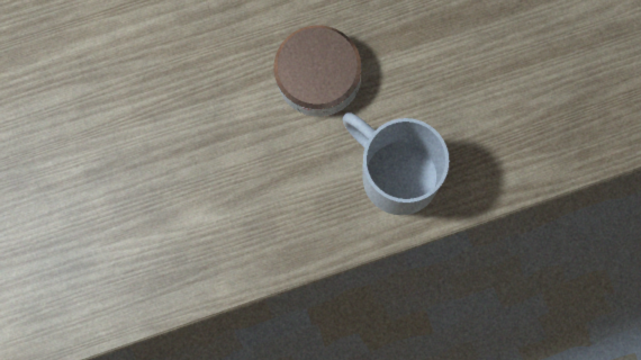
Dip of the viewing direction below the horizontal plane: 79 degrees
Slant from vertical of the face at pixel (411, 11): 90 degrees
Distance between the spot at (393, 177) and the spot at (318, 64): 131 mm
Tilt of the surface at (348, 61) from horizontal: 0 degrees
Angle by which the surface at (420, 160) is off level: 0 degrees
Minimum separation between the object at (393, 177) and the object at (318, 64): 19 mm
